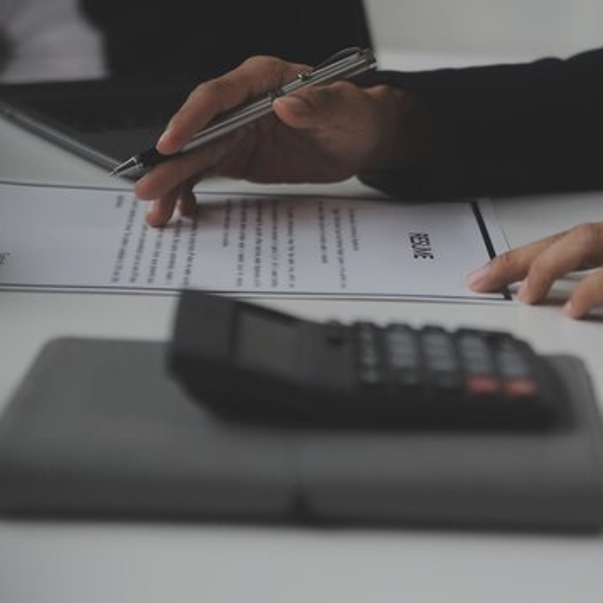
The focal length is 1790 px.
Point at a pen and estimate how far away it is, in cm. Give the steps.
Pixel: (258, 108)
Edges: (113, 176), (373, 54)
Span in the image = √((373 - 113)² + (176 - 54)²) = 287 px
Actual span ≈ 13.6 cm
Distance = focal length × actual span / span in the image = 1790 × 13.6 / 287 = 84.8 cm
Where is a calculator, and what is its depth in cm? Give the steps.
Pixel: (356, 369)
Edges: (170, 349), (558, 393)
Span in the image = √((558 - 170)² + (393 - 349)²) = 390 px
Actual span ≈ 13.5 cm
Distance = focal length × actual span / span in the image = 1790 × 13.5 / 390 = 62.0 cm
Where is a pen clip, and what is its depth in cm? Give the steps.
Pixel: (324, 64)
Edges: (268, 95), (368, 49)
Span in the image = √((368 - 268)² + (95 - 49)²) = 110 px
Actual span ≈ 5.2 cm
Distance = focal length × actual span / span in the image = 1790 × 5.2 / 110 = 84.6 cm
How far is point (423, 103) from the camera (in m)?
0.937
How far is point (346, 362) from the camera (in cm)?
62.8
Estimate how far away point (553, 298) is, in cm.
77.9
